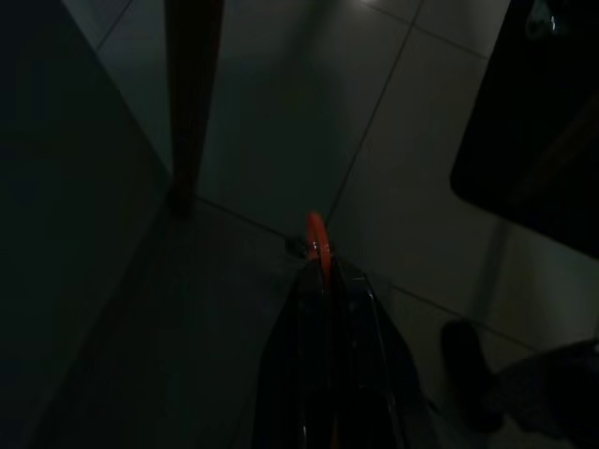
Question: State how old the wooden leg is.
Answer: Can't tell from the photo

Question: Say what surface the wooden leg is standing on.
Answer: The wooden leg is standing on the tiled floor.

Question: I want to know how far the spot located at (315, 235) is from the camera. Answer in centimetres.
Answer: 11.7

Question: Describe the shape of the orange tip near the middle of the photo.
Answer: Narrow and curved

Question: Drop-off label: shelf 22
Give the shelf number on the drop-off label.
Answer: Shelf 22

